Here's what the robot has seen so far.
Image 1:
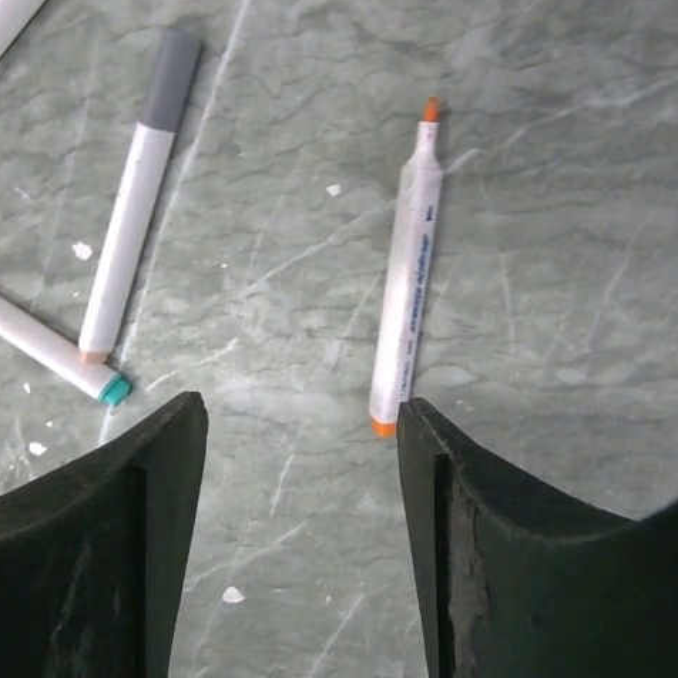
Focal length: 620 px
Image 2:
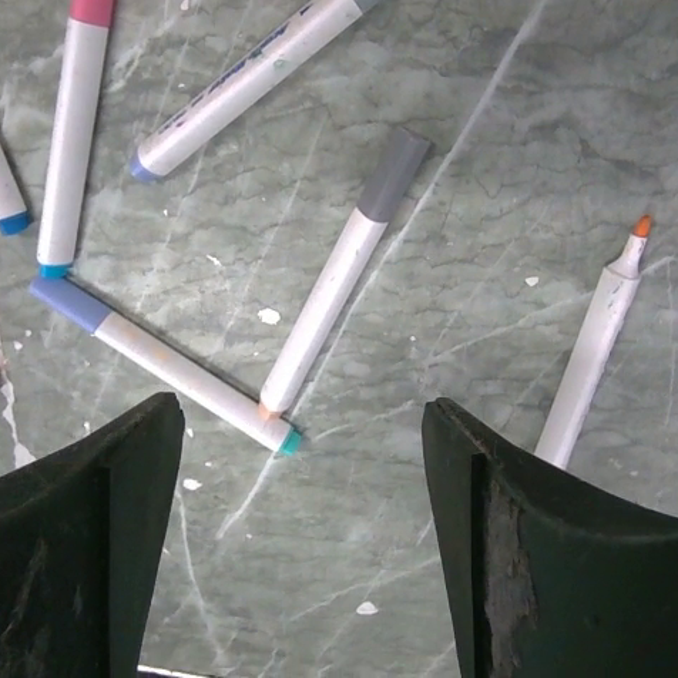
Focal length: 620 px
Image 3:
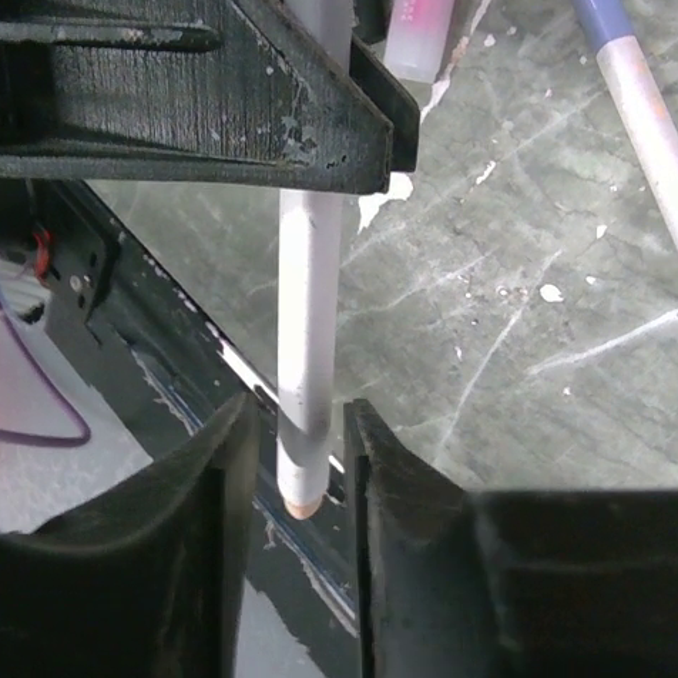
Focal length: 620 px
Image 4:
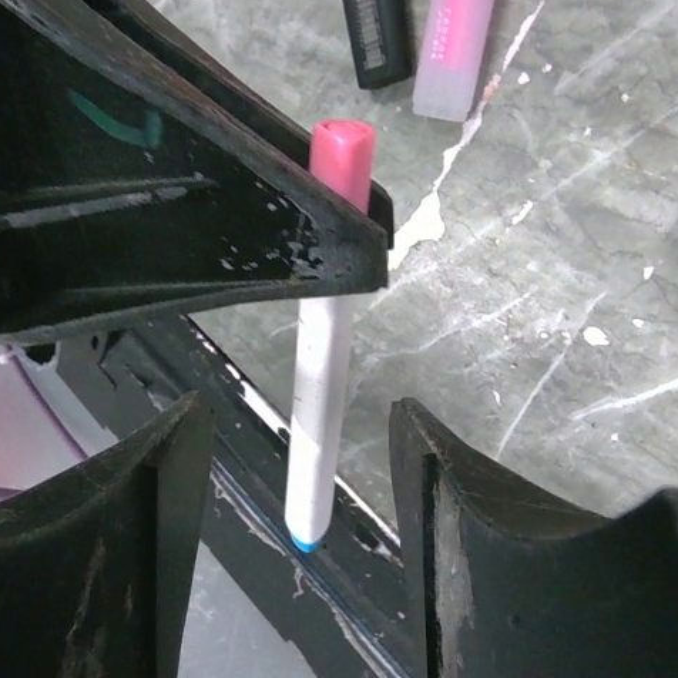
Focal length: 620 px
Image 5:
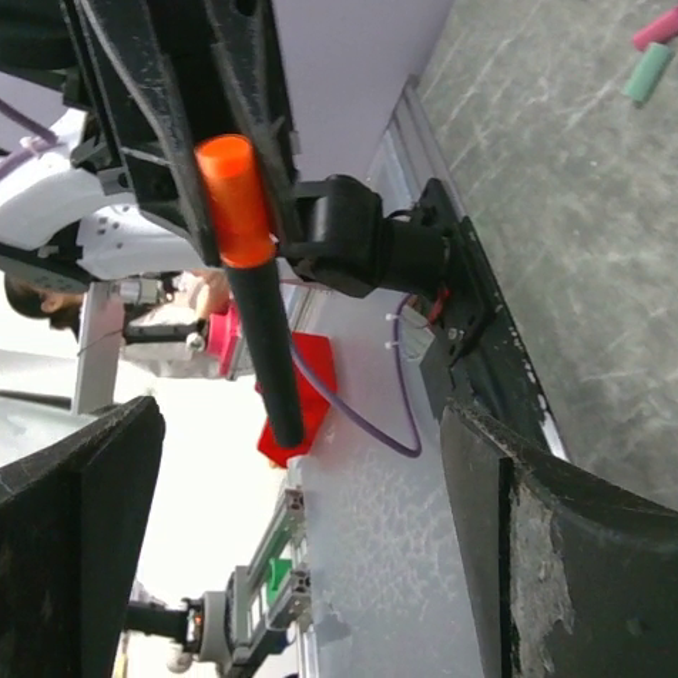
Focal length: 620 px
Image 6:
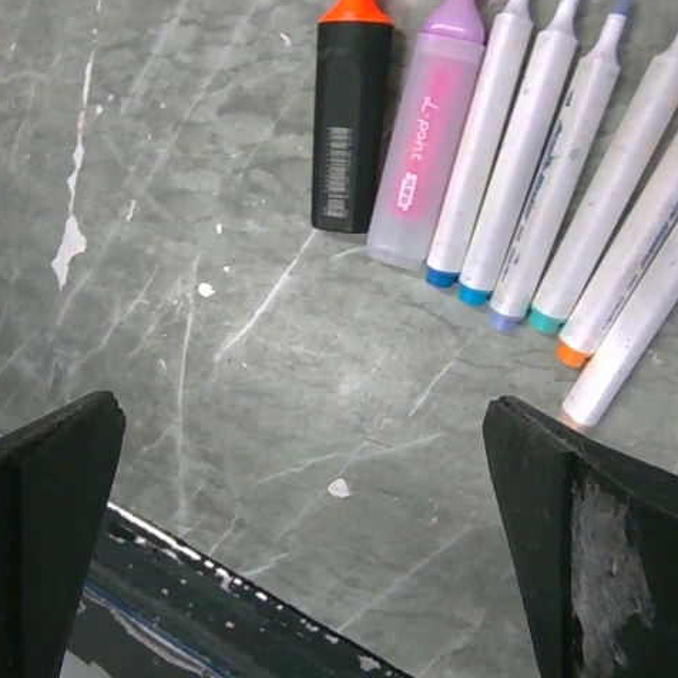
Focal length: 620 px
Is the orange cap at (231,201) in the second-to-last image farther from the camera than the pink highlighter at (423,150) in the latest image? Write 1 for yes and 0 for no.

0

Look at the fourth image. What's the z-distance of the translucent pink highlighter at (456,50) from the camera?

8.6 in.

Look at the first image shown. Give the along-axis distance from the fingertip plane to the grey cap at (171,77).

4.1 in.

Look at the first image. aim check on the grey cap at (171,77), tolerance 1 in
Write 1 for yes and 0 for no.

0

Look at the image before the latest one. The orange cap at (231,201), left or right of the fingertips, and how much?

0.8 in to the left.

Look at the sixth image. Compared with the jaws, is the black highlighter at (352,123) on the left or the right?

Right.

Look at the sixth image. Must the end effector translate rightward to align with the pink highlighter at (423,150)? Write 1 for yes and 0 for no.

1

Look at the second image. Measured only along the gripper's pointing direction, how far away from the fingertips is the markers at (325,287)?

2.9 in.

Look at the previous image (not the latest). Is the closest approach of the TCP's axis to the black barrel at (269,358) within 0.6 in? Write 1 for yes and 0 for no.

0

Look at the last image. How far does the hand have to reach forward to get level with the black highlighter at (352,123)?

4.6 in.

